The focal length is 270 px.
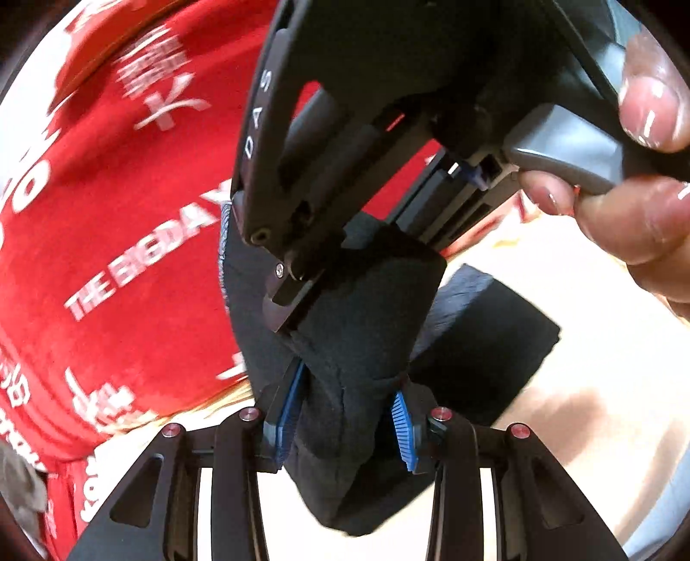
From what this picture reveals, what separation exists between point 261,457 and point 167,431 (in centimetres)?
3.4

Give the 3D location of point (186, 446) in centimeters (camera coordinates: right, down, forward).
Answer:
(-5.1, 5.0, 6.3)

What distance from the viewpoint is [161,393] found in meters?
0.331

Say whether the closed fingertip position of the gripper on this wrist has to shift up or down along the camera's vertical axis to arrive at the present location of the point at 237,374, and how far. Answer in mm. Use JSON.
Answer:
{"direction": "down", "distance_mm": 90}

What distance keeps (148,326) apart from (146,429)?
9.82 inches

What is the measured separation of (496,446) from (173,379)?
41.6cm

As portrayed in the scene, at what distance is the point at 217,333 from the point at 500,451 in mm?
345

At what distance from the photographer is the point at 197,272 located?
289 millimetres

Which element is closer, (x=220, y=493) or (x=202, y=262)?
(x=220, y=493)

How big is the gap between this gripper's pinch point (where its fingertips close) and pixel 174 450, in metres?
0.091

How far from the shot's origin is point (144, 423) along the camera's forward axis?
0.355m

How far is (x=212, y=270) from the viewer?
0.293m

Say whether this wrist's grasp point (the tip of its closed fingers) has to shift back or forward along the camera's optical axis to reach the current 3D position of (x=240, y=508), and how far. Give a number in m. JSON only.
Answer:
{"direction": "back", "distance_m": 0.090}

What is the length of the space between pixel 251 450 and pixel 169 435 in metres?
0.029

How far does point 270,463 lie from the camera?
0.214 feet

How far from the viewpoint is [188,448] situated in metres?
0.063

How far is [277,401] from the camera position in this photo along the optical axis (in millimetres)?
87

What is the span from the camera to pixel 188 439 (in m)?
0.067

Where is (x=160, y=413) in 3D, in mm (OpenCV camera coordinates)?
(-327, 215, 349)

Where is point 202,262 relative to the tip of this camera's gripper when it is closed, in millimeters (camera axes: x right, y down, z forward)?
(-171, -70, 155)

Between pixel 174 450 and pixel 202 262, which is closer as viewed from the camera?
pixel 174 450

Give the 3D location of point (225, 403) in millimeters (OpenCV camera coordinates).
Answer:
(-184, 171, 354)

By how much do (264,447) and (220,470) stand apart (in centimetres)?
1.9

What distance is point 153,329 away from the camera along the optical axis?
0.292 meters
